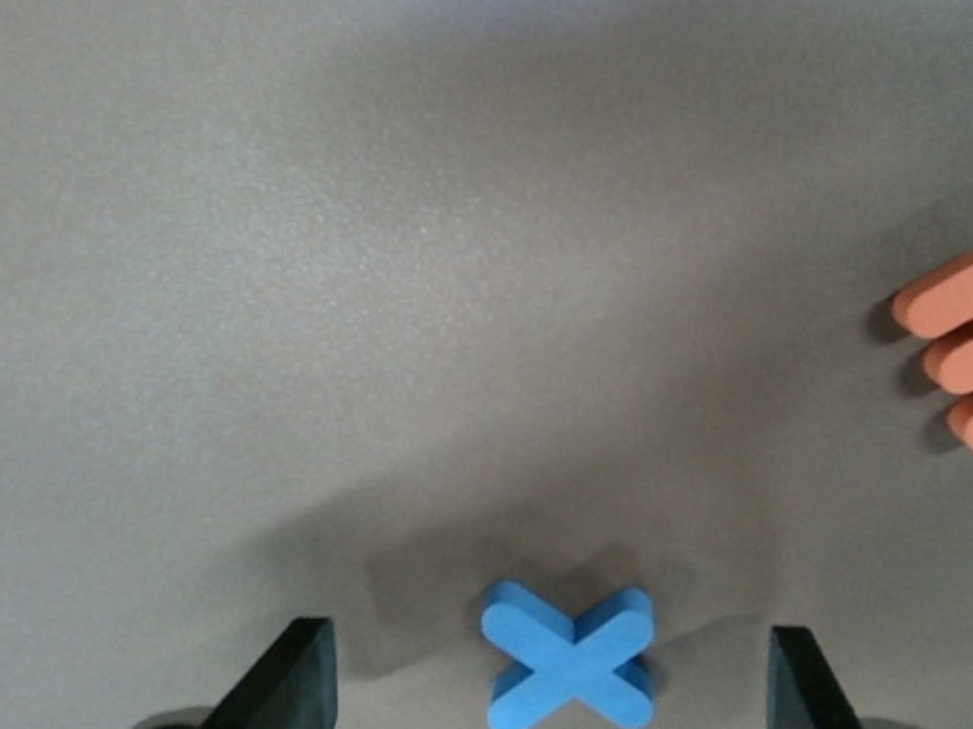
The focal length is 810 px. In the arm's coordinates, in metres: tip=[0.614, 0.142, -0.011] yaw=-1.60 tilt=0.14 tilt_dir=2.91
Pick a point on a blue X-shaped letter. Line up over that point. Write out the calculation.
Blue X-shaped letter: pixel (584, 659)
Spot straight below the gripper: (551, 670)
Error right in the image ≈ 0.008 m
Error up in the image ≈ 0.011 m
Image right, in the arm's axes = (cos(yaw), sin(yaw)) = (cos(-1.60), sin(-1.60)) = (-0.029, -1.000)
Image up, in the arm's axes = (-sin(yaw), cos(yaw)) = (1.000, -0.029)
Move = error right × image right + error up × image up = 0.008 × (-0.029, -1.000) + 0.011 × (1.000, -0.029) = (0.011, -0.008) m
Target = tip + move = (0.614, 0.142) + (0.011, -0.008) = (0.625, 0.134) m
Distance to move = √(0.011² + (-0.008)²) = 0.014 m
Lined up before the move (within 0.02 m)? 0.014 < 0.02, so yes
